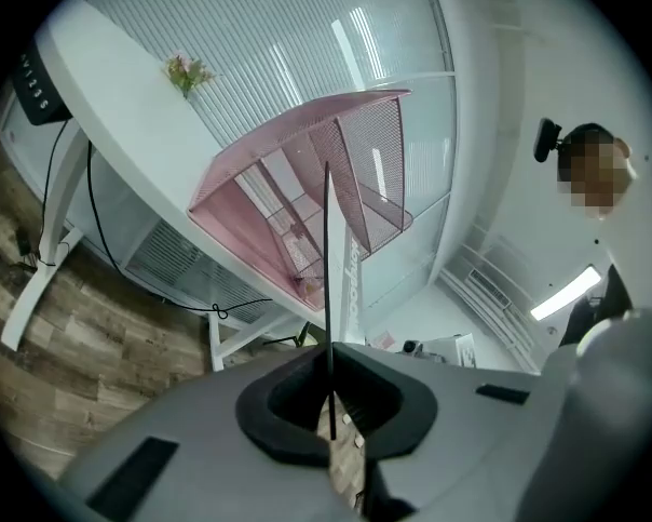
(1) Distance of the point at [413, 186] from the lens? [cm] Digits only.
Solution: 107.8
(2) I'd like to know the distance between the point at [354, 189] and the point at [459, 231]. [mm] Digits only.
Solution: 2669
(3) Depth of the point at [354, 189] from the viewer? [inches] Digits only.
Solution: 7.1
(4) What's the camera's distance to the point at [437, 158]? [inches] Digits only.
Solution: 39.3
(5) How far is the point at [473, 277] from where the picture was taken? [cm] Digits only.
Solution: 215.5
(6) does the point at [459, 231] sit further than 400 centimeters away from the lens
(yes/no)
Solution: no
